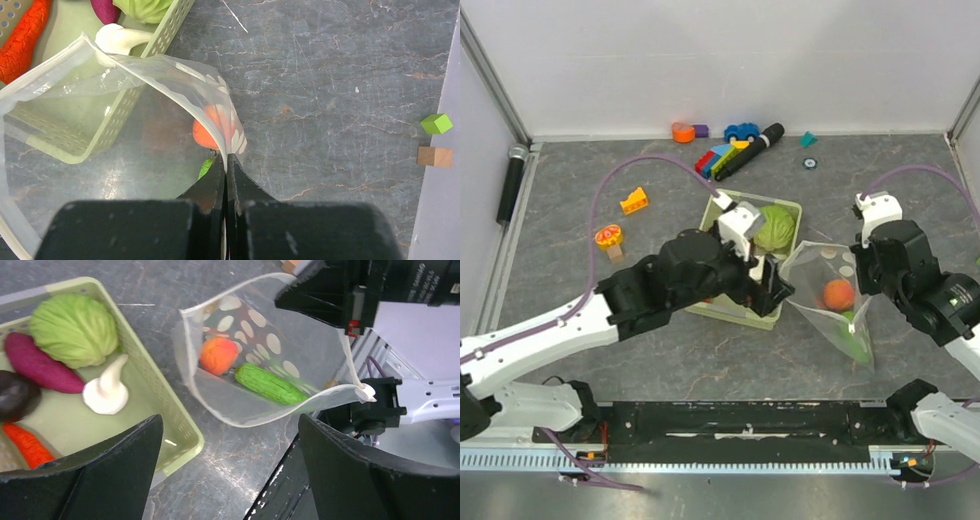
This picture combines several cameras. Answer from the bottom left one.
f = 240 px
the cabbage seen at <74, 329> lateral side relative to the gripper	Left
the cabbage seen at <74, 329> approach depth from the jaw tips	17 centimetres
